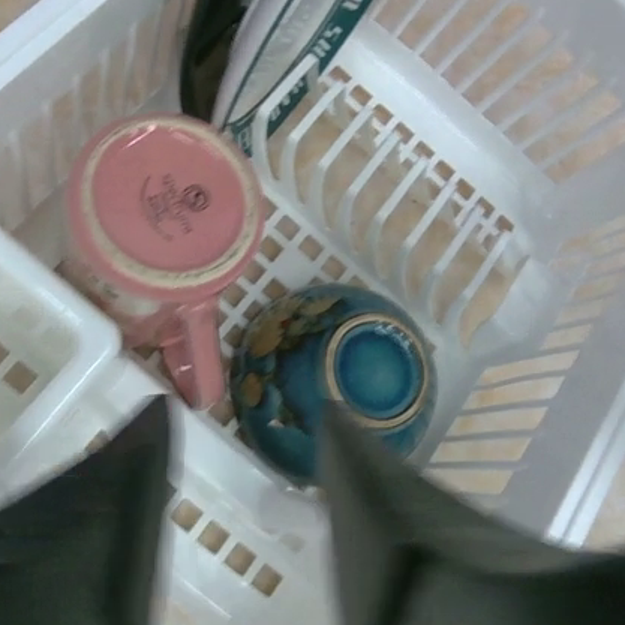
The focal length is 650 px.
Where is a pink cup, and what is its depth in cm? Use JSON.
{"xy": [164, 197], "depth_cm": 27.5}
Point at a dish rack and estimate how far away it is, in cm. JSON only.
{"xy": [508, 171], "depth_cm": 47.3}
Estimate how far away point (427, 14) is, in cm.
42.9
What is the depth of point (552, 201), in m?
0.47
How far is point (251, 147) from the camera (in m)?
0.41
